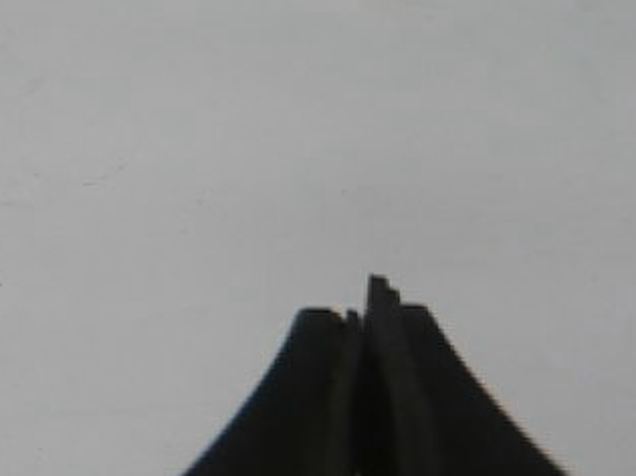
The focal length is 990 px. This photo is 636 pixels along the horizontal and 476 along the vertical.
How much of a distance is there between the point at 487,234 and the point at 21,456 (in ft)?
0.602

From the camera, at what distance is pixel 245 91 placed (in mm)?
420

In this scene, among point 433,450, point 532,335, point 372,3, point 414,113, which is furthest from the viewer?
point 372,3

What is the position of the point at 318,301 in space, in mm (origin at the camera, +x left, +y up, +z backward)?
(0, -23, -365)

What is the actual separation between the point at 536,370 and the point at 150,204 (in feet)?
0.513

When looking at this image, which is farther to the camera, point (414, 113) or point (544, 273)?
point (414, 113)

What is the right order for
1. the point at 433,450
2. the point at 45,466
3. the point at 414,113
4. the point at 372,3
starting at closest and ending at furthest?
the point at 433,450 → the point at 45,466 → the point at 414,113 → the point at 372,3

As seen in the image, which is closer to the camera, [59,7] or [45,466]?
[45,466]

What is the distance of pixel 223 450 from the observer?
0.088m

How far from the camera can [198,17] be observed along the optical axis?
17.48 inches

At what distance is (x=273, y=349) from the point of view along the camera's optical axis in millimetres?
355

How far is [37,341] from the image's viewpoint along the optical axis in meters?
0.350

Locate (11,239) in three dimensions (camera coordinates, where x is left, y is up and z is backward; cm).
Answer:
(11.3, 0.0, -37.3)

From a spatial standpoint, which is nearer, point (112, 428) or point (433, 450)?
point (433, 450)

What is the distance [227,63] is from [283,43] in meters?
0.028

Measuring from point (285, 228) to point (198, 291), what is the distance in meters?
0.042

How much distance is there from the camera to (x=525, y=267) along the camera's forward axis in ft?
1.238

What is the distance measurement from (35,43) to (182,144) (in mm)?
86

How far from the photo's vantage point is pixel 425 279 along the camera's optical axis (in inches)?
14.66

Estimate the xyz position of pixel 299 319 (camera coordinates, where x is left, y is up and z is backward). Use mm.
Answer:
(2, -10, -127)

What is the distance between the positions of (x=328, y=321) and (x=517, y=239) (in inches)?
10.77

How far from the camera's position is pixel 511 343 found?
35.9 centimetres

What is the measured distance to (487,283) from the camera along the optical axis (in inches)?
14.66
